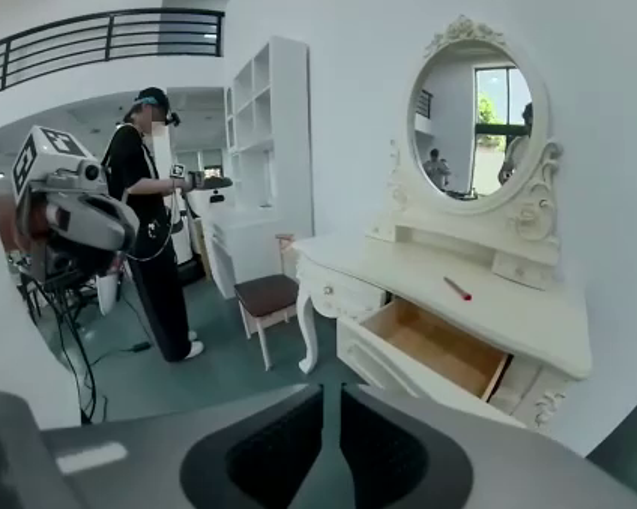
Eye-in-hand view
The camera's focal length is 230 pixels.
Prompt: Give me the depth of the spot at (464, 268).
a. 24.9 inches
b. 48.9 inches
Response: a. 24.9 inches

Prompt: At what distance from the camera does the spot at (523, 377) appear?
a. 27.1 inches
b. 12.6 inches
c. 126.5 inches
d. 58.6 inches
Response: b. 12.6 inches

Prompt: Kindly provide the distance between the spot at (523, 377) and the spot at (272, 305).
a. 21.7 inches
b. 41.2 inches
Response: b. 41.2 inches

Prompt: How much more depth does the spot at (332, 338) have than the spot at (286, 409)?
a. 107.2 inches
b. 53.8 inches
Response: b. 53.8 inches

Prompt: What's the straight distance from the spot at (332, 338) over to the spot at (464, 268)?
a. 40.6 inches
b. 27.8 inches
c. 86.4 inches
d. 59.2 inches
Response: a. 40.6 inches

Prompt: whether the spot at (448, 415) is farther from the viewer than the spot at (272, 305)
a. No
b. Yes
Response: a. No

Prompt: I want to know how far the spot at (326, 98) is from the camera.
a. 158.0 inches
b. 48.7 inches
c. 87.7 inches
Response: b. 48.7 inches

